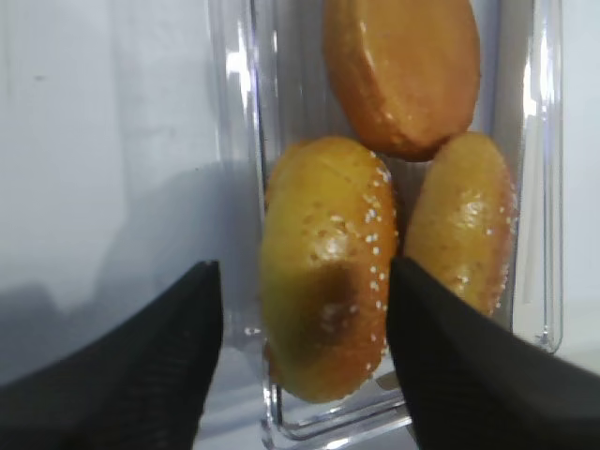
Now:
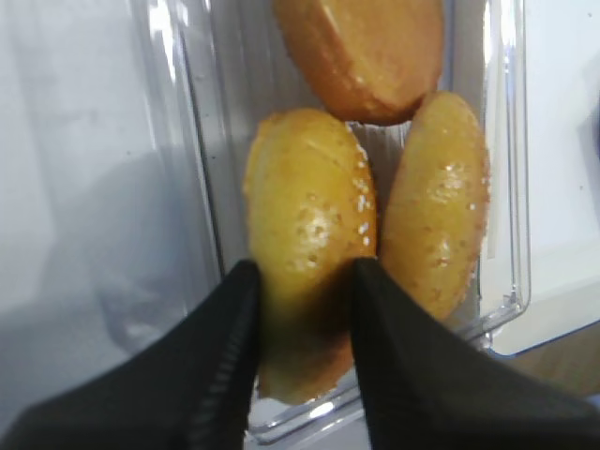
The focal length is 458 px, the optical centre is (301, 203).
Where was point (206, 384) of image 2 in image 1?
on the gripper
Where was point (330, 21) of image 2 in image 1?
[369, 64]
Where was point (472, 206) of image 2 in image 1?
[489, 231]
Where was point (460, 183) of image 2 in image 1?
[477, 209]
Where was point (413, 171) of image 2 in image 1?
[434, 197]
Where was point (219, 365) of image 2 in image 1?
on the gripper
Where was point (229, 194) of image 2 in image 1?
hidden
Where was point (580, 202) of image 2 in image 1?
out of view
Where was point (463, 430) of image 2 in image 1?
on the gripper
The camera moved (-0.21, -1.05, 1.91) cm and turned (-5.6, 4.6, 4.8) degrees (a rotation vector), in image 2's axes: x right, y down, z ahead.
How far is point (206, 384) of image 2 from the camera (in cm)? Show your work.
Match in image 1: it moves with the camera, so can't triangulate
Depth by eye: about 6.3 cm
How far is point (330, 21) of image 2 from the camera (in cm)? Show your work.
Match in image 1: (369, 64)
Lens distortion: small
Corrected for the turn = (369, 64) rotated by (5.6, -4.6, -4.8) degrees = (319, 11)
Shift in x = 319 - 330 = -11 px
Pixels from centre = 319 - 301 = 18 px
Depth = (focal length * move right - pixels from centre * move ahead) / shift = (458 * (-0.21) - 18 * 1.91) / (-11) = (-96.18 - 34.38) / (-11) = -130.56 / (-11) = 11.9 cm
